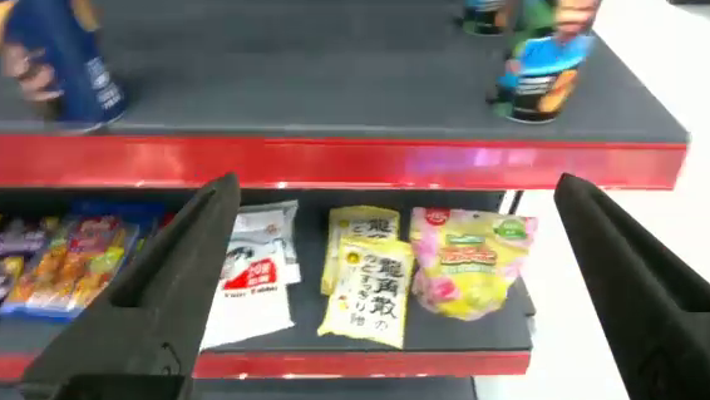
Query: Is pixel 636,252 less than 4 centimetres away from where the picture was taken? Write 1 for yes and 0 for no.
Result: 0
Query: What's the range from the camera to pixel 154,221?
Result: 78.3 centimetres
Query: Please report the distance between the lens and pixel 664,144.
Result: 31.8 centimetres
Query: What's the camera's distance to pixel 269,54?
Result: 42.1 centimetres
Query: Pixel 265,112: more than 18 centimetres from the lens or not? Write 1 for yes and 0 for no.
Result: 1
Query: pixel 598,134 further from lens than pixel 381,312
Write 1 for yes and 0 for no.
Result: 0
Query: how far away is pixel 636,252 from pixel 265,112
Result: 29.7 centimetres
